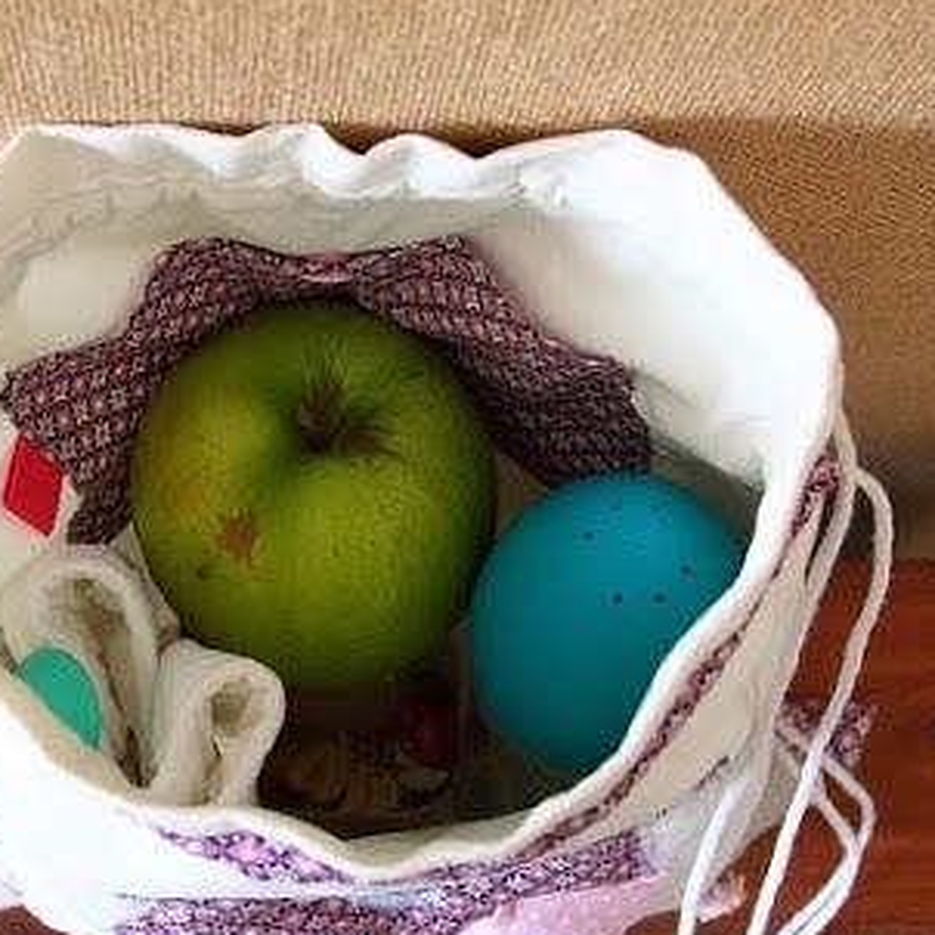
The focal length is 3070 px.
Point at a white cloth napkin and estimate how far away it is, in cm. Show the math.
Pixel: (147, 673)
Endpoints: (32, 558), (258, 781)
Span in pixels = √((258 − 32)² + (781 − 558)²) = 317 px
Real span ≈ 6.6 cm
Depth = focal length × real span ÷ span in pixels = 3070 × 6.6 ÷ 317 = 63.9 cm
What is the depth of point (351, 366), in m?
0.647
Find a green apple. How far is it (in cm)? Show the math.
Pixel: (314, 493)
Endpoints: (249, 317), (382, 676)
Span in pixels = √((382 − 249)² + (676 − 317)²) = 383 px
Real span ≈ 8.0 cm
Depth = focal length × real span ÷ span in pixels = 3070 × 8.0 ÷ 383 = 64.1 cm
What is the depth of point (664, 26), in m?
0.562
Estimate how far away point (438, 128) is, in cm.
59.9
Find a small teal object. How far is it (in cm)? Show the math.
Pixel: (589, 611)
Endpoints: (509, 738), (673, 484)
Span in pixels = √((673 − 509)² + (738 − 484)²) = 302 px
Real span ≈ 6.2 cm
Depth = focal length × real span ÷ span in pixels = 3070 × 6.2 ÷ 302 = 63.0 cm
